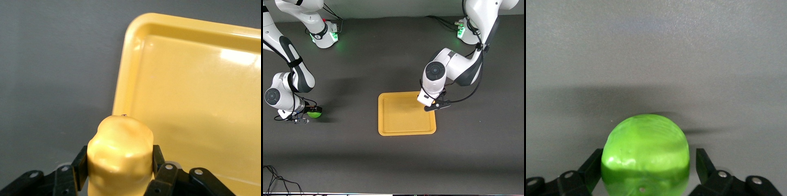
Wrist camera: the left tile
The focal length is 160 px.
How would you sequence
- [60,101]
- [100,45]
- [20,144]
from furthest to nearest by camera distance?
[20,144] > [60,101] > [100,45]

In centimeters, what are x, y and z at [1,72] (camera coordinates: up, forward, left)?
(5.4, 30.5, 25.4)

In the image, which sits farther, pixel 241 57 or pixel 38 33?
pixel 38 33

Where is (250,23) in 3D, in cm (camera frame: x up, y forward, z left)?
(11.6, 24.1, -18.2)

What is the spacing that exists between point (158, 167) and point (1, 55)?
1.150 ft

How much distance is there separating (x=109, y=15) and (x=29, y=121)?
256 millimetres

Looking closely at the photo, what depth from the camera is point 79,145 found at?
31.1 centimetres

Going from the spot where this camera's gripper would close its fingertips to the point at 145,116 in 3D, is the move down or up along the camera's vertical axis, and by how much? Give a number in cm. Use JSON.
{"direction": "up", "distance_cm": 3.3}

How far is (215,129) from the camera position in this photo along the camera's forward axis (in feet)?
0.886

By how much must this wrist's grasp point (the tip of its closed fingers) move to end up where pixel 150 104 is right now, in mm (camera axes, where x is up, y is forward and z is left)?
(54, 111, -43)

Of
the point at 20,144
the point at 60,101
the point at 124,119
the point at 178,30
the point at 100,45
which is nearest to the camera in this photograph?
the point at 124,119

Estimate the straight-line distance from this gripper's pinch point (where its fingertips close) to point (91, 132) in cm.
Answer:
15.4

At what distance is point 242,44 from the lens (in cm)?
23.5

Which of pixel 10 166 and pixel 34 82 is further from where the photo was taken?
pixel 10 166

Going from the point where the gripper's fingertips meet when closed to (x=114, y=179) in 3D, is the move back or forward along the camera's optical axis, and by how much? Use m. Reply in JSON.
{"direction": "back", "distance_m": 0.031}

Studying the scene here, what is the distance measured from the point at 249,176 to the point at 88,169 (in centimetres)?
28.9

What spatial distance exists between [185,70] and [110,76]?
0.128 meters

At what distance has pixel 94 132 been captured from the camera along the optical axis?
0.302 m

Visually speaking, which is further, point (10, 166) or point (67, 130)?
point (10, 166)

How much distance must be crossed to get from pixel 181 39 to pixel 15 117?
0.349 meters

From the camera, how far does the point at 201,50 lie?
0.830 ft

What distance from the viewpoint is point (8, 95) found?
31.1cm

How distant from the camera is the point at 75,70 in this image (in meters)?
0.287

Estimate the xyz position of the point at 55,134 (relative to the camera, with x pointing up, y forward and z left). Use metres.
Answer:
(-0.069, 0.313, 0.153)

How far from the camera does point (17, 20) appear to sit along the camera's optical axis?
0.284m

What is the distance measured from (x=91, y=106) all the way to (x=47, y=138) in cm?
11.9

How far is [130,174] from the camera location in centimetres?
13.3
